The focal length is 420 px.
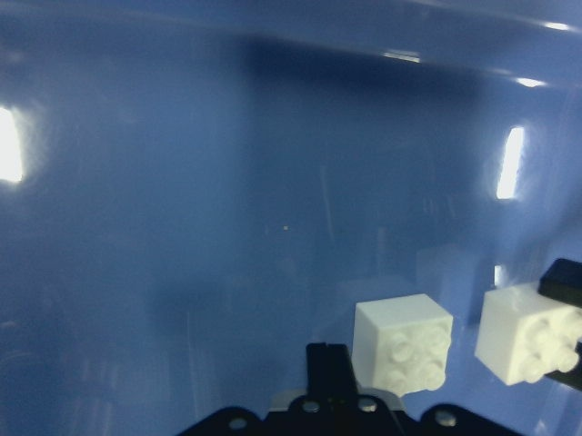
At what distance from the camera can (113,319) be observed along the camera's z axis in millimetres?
138

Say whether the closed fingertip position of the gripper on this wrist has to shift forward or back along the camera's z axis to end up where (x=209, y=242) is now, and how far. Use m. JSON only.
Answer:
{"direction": "back", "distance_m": 0.020}

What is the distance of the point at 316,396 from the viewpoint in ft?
0.392

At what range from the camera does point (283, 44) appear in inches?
5.03

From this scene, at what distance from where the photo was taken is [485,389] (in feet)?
0.681

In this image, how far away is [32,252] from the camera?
0.407ft

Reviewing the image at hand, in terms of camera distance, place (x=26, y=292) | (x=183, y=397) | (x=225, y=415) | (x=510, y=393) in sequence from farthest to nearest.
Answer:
(x=510, y=393), (x=183, y=397), (x=26, y=292), (x=225, y=415)

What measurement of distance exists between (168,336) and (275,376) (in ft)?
0.151

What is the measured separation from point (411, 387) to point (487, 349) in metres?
0.036

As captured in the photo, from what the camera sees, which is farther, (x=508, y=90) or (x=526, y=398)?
(x=526, y=398)

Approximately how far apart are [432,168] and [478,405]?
13.0cm

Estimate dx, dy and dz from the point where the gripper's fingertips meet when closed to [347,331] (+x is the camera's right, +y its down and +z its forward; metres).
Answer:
(0.009, -0.013, 0.010)

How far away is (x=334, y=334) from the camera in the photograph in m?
0.168

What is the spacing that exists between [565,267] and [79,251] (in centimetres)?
17.2

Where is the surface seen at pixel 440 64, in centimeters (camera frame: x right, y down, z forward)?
(5.1, -5.4, 14.5)

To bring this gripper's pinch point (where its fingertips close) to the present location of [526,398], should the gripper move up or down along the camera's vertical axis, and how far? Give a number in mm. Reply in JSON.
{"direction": "down", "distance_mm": 37}

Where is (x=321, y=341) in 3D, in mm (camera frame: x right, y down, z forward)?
(11, 48, 167)

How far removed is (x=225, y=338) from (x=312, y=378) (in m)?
0.038

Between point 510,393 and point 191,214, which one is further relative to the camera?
point 510,393

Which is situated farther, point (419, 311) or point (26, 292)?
point (419, 311)

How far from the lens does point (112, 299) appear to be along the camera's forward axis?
136 mm

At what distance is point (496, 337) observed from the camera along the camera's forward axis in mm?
162

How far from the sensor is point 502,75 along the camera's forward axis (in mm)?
155

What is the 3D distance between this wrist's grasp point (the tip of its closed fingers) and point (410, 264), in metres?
0.053

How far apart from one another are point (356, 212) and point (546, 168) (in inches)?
3.45

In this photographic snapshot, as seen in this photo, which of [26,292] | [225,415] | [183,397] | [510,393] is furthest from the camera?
[510,393]

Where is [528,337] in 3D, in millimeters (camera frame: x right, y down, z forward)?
(85, 43, 152)
